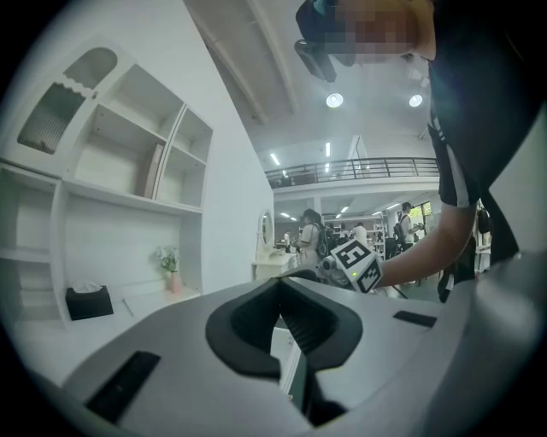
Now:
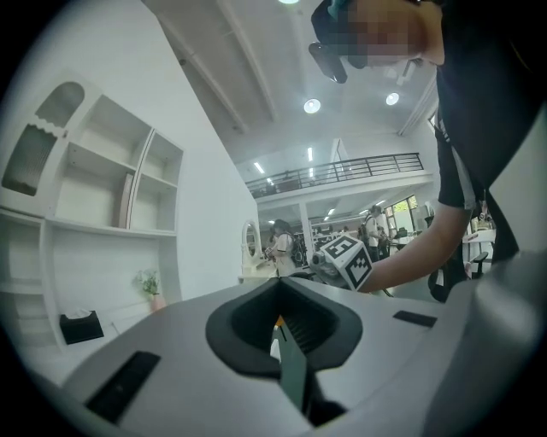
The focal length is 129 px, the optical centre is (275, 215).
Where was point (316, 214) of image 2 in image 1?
[329, 211]
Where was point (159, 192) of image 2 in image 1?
[185, 169]
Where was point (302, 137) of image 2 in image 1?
[321, 132]
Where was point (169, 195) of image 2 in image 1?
[196, 173]
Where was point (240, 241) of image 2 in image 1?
[256, 228]
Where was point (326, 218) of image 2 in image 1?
[338, 216]
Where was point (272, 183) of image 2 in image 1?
[286, 175]
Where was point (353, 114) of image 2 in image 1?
[375, 112]
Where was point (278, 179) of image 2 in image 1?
[295, 171]
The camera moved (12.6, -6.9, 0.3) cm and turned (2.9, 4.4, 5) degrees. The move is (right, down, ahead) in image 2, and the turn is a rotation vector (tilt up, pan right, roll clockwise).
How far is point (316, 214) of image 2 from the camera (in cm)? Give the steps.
Match in image 1: (329, 211)
Lens distortion: small
With the camera's turn undone = (329, 211) rotated by (-2.9, -4.4, -5) degrees = (317, 213)
Shift in x = 317 - 316 = 1 px, too small to triangulate
Estimated depth ~ 609.4 cm
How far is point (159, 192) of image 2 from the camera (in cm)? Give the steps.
Match in image 1: (185, 169)
Lens distortion: too large to triangulate
Estimated depth ~ 77.4 cm
